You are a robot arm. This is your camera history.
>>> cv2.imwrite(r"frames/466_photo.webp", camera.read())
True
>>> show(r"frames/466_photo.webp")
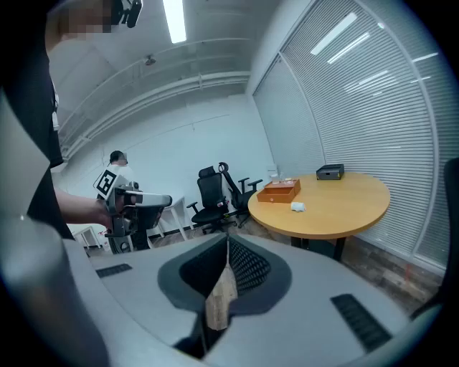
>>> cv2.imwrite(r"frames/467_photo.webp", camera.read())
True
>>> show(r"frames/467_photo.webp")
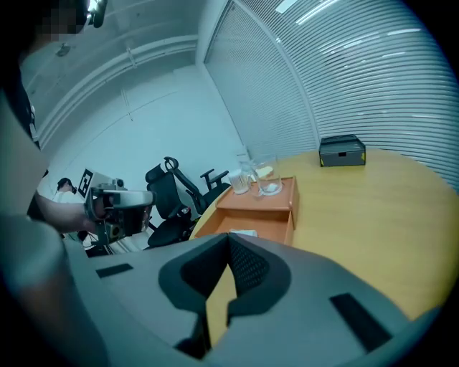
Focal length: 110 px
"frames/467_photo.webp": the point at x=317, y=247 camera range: 0.17 metres
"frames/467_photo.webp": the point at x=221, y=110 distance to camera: 1.51 metres
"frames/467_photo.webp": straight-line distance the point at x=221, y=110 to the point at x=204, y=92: 0.45 metres
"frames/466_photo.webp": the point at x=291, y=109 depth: 1.18 metres
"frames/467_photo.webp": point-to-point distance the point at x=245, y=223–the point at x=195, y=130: 1.59 metres
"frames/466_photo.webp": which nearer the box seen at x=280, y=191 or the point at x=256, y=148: The box seen at x=280, y=191
